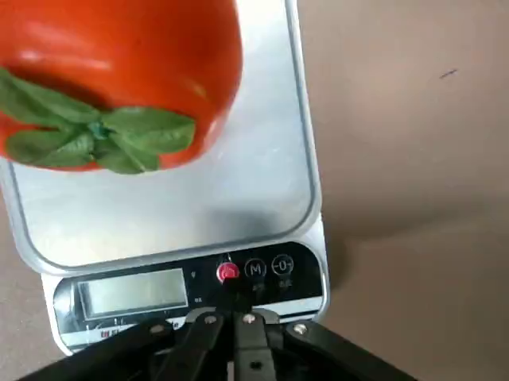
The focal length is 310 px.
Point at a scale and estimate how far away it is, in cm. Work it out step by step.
Pixel: (135, 249)
Opposite edges: (5, 198), (314, 154)
Size in the image = sqrt((314 - 5)^2 + (198 - 154)^2) = 312 px
Physical size ≈ 14.5 cm
Depth = focal length * physical size / size in the image = 310 * 14.5 / 312 = 14.4 cm
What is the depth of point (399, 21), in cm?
17.7
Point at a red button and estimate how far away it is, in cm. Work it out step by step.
Pixel: (227, 270)
Opposite edges: (216, 274), (237, 268)
Size in the image = sqrt((237 - 216)^2 + (274 - 268)^2) = 22 px
Physical size ≈ 1.2 cm
Depth = focal length * physical size / size in the image = 310 * 1.2 / 22 = 16.9 cm
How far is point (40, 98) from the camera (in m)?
0.068
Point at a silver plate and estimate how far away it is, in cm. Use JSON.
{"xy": [250, 194], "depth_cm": 14.9}
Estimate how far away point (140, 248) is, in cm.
14.7
